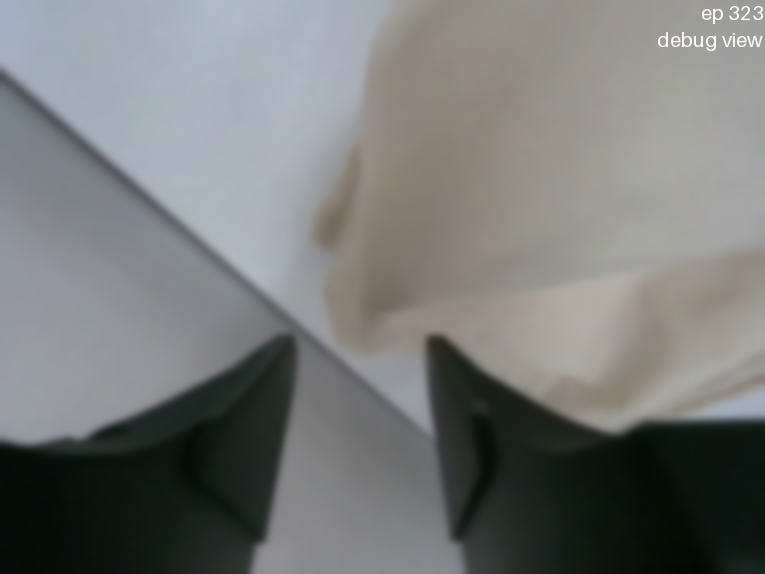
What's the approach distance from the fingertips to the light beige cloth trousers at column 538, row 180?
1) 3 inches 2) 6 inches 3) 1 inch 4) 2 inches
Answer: 1
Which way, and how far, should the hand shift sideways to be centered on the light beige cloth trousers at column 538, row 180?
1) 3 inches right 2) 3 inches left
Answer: 1
